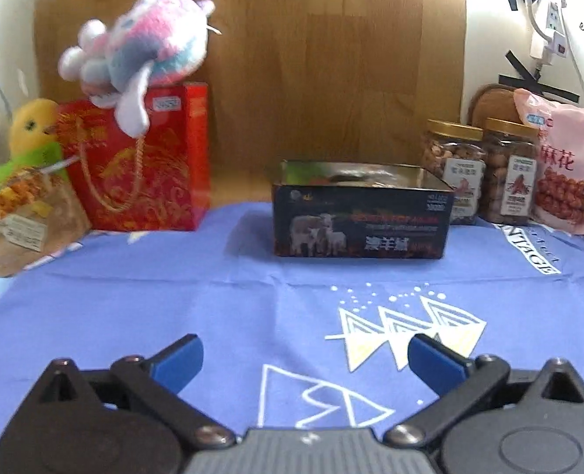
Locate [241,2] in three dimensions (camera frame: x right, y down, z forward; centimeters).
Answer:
(-8.1, -35.7, 39.6)

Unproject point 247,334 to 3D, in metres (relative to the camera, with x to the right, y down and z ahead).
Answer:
(-0.036, 0.078, 0.253)

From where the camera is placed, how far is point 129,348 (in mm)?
234

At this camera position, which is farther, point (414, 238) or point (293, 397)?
point (414, 238)

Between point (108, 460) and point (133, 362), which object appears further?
point (133, 362)

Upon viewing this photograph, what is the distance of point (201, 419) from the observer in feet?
0.203

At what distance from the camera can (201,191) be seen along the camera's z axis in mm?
453

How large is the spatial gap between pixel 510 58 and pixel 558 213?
0.290 meters

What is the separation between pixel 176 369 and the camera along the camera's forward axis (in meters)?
0.108

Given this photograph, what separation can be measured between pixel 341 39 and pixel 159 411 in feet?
1.661

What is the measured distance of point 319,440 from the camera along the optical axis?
5.5 cm

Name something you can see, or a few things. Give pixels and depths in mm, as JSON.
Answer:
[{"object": "dark snack box", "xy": [361, 218], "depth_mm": 344}, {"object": "plush toy", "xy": [144, 52], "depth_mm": 303}, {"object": "red gift bag", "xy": [144, 166], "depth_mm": 385}, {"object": "pink snack bag", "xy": [574, 171], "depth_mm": 379}, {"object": "bare blue tablecloth", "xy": [134, 301], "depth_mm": 286}]

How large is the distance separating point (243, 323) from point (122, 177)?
0.271 m

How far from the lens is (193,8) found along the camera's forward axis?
0.335 meters

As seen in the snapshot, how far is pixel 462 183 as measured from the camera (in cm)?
42.8

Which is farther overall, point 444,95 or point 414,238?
point 444,95

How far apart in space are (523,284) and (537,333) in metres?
0.081

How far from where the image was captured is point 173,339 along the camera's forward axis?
0.246 meters
